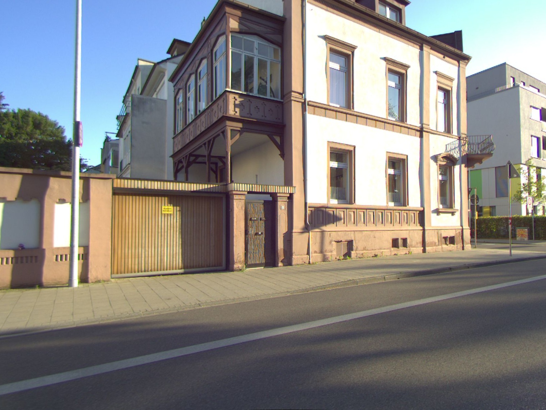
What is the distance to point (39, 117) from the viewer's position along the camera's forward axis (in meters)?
43.9

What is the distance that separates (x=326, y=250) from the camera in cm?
1195

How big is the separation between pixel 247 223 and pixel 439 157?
10.5 metres

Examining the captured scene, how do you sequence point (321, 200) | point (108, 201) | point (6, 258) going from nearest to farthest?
1. point (6, 258)
2. point (108, 201)
3. point (321, 200)

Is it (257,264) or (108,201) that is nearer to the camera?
(108,201)

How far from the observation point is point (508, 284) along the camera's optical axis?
734 cm

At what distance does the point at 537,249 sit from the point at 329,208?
12.1m

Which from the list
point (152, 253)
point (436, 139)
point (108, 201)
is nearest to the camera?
point (108, 201)

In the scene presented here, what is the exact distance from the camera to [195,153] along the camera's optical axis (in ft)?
49.8

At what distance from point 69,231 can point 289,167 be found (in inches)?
256

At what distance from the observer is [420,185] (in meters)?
15.0

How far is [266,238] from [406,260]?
4.92 metres

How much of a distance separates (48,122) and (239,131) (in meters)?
43.2

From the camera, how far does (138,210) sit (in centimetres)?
936

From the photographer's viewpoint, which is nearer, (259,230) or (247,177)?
(259,230)

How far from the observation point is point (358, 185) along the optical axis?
13.0 m

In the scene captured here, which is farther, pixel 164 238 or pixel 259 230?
pixel 259 230

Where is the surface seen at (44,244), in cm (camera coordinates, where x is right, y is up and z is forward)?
(-519, -86, 790)

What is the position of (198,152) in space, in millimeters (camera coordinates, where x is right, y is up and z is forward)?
(-3339, 2228, 15220)

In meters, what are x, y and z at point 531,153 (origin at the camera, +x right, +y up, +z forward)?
(26.11, 4.97, 32.78)

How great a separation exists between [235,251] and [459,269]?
22.4 feet

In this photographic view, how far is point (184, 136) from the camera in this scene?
14.7 m

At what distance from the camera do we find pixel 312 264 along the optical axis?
10780 mm
